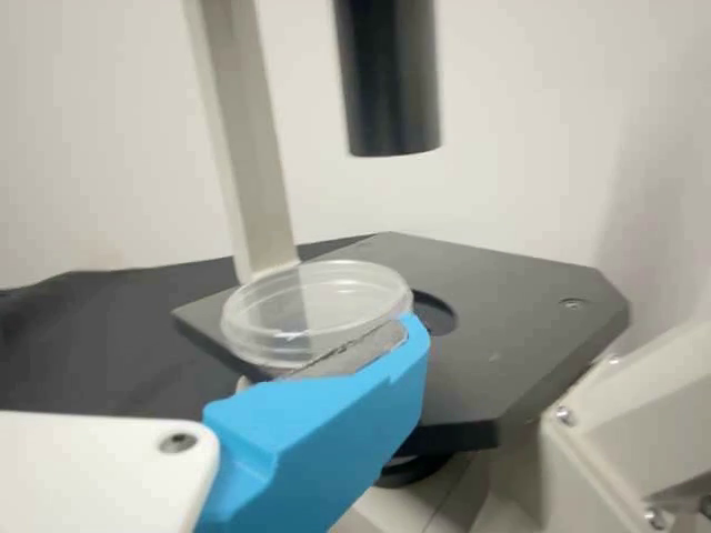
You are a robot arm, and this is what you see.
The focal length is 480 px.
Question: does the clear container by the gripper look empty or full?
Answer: it looks empty

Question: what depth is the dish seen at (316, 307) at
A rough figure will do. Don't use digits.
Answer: Nine inches

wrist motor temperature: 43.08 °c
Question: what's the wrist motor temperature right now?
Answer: the wrist motor is at 43.08 °c.

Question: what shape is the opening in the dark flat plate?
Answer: round

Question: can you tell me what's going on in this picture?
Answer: a blue-tipped robot gripper is at a clear round dish over the dark flat stage of what looks like a microscope, with a pale wall behind.

